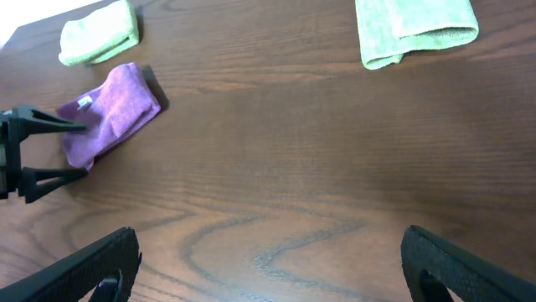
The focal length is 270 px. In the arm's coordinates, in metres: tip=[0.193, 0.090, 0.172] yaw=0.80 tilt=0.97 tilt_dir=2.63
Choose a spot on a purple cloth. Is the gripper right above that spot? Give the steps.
Purple cloth: pixel (126, 106)
Spot straight below the gripper: (336, 278)
Gap right in the picture ≈ -0.281 m
Gap up in the picture ≈ 0.240 m
Picture right, in the arm's axes = (cos(yaw), sin(yaw)) = (cos(0.80), sin(0.80)) = (0.697, 0.717)
Picture up, in the arm's axes = (-sin(yaw), cos(yaw)) = (-0.717, 0.697)
Move = gap right * picture right + gap up * picture up = -0.281 * (0.697, 0.717) + 0.240 * (-0.717, 0.697) = (-0.368, -0.034) m
Goal = tip + move = (0.193, 0.090) + (-0.368, -0.034) = (-0.175, 0.056) m
Distance to move = sqrt((-0.368)^2 + (-0.034)^2) = 0.370 m
Lined up (within 0.02 m)? 0.370 >= 0.02, so no
